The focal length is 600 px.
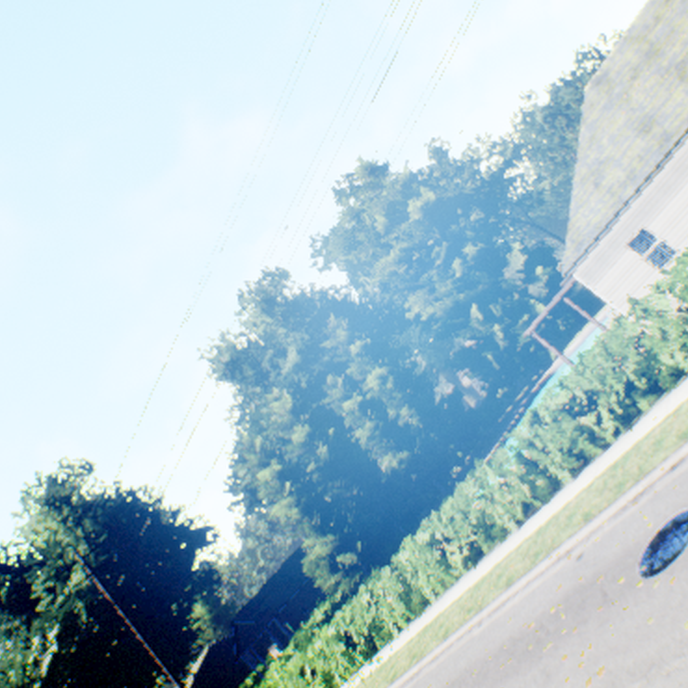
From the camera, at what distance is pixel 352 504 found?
139ft

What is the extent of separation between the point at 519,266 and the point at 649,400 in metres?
35.8

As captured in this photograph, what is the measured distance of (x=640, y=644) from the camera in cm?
727

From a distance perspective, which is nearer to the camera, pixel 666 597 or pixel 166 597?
pixel 666 597

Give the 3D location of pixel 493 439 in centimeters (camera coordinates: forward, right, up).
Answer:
(4405, 1094, -653)

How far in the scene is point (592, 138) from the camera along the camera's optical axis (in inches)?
880

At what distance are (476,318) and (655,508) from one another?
40.5m

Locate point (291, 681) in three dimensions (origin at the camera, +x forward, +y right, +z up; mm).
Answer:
(25058, -1856, -12380)

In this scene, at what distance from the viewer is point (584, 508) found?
12.4 meters

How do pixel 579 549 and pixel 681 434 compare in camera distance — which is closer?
pixel 681 434

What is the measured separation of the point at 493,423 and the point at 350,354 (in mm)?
15786

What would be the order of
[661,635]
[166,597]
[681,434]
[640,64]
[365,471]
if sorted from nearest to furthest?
1. [661,635]
2. [681,434]
3. [640,64]
4. [365,471]
5. [166,597]

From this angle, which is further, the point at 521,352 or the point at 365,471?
the point at 521,352

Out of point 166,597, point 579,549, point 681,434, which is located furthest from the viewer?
point 166,597

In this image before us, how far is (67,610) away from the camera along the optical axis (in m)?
42.7

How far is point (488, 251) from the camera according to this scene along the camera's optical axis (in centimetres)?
4988

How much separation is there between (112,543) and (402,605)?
33.6m

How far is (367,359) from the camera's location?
51.3 metres

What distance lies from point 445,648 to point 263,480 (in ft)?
86.2

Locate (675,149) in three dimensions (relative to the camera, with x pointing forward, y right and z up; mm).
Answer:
(18131, 10905, 6365)

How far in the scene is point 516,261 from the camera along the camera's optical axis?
4751cm

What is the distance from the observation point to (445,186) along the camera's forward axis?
245 feet

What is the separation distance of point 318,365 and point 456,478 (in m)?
15.7
